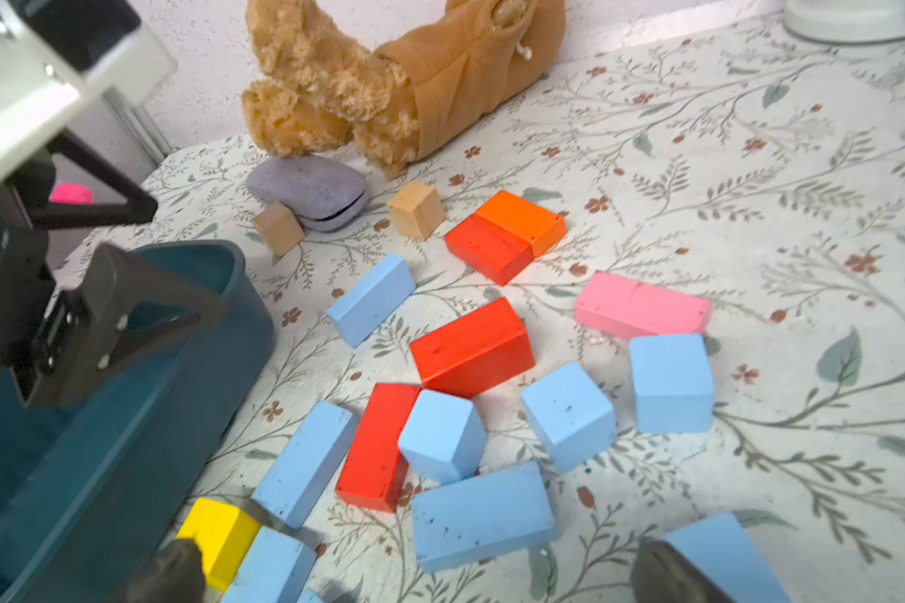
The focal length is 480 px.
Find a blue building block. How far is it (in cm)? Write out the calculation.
Position in the image: (481, 515)
Opposite edges: (413, 536), (548, 500)
Apparent span = √((548 − 413)² + (536 − 500)²) = 140 px
Real span ≈ 6.0 cm
Distance from the camera = focal length × real span / apparent span = 480 × 6.0 / 140 = 20.6 cm
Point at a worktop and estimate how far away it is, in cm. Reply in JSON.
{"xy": [852, 233], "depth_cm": 25.5}
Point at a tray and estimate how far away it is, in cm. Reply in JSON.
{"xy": [126, 471], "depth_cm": 24.2}
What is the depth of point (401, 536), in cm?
22.8
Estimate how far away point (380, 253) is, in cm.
38.4
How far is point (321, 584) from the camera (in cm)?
22.5
